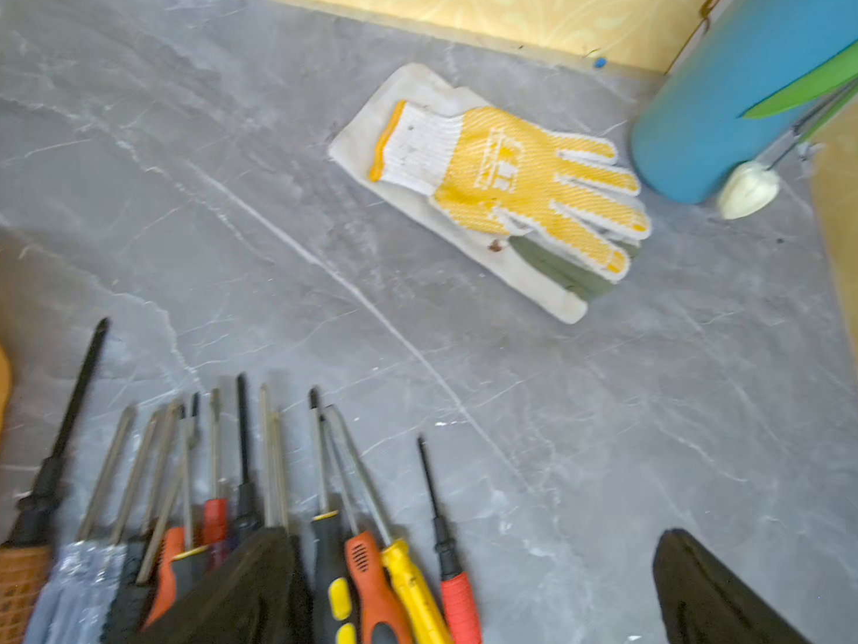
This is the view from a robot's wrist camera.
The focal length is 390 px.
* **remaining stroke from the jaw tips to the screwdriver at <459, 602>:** 8.4 cm
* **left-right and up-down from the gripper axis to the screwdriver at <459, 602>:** 0.3 cm to the left and 16.3 cm down
